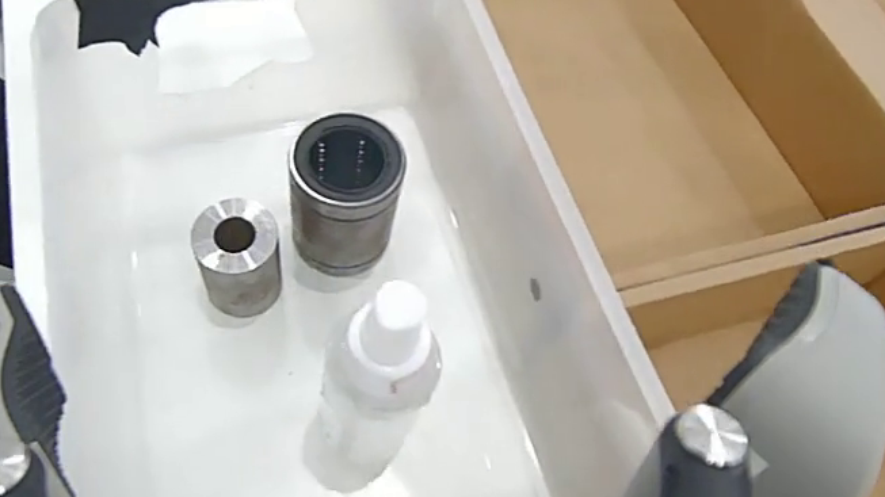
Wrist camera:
toward the white bottle, the camera-relative depth direction for the grey bushing: closer
For the grey bushing to get to the white bottle, it must be dragged across the image to the right.
The dark bearing is the target; the vertical direction the white bottle needs to travel in the image is up.
Vertical direction of the grey bushing from the white bottle in the frame: up
